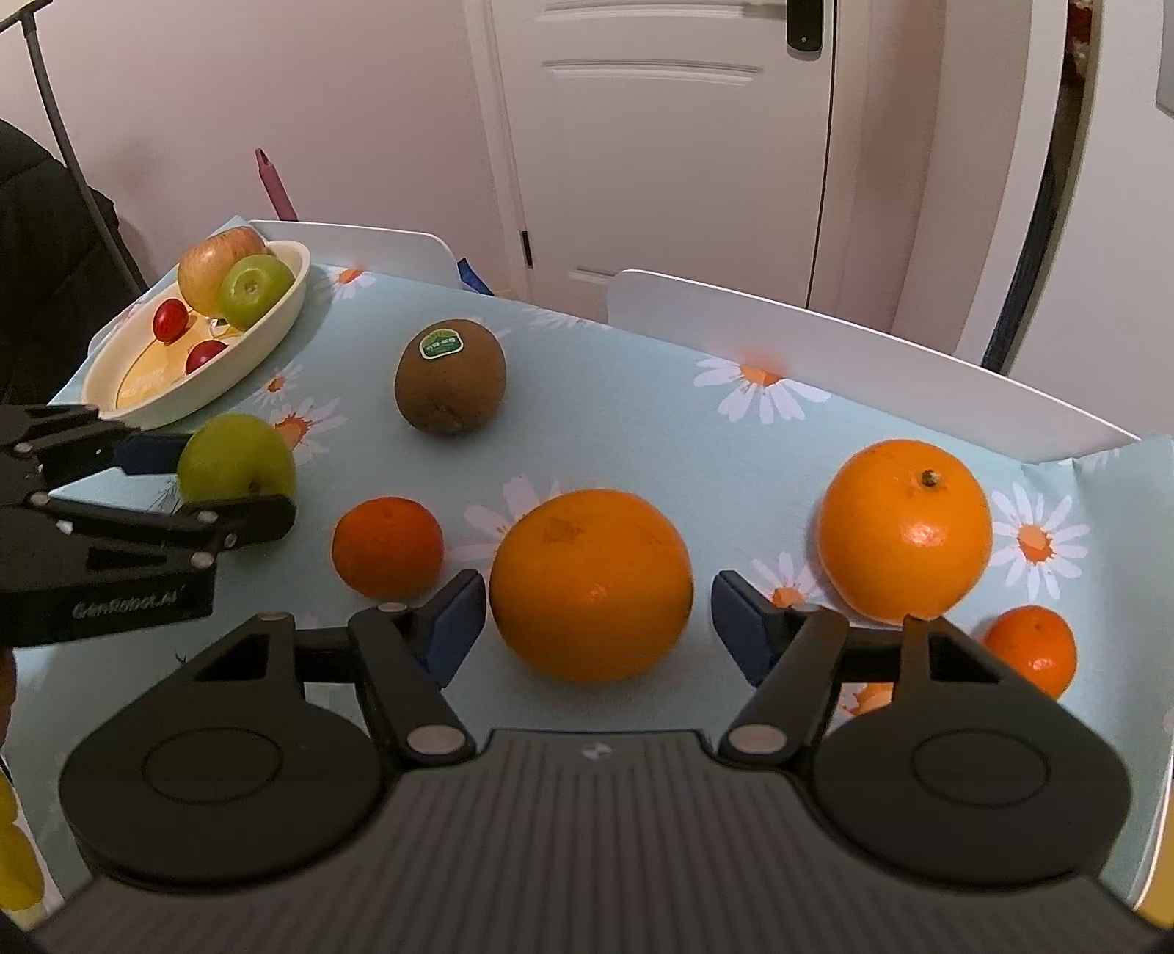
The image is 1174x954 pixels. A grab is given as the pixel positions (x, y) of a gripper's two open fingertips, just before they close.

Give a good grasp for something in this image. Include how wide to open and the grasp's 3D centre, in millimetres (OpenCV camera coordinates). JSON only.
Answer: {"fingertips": [[382, 422], [531, 368]], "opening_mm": 73, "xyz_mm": [-61, -25, 241]}

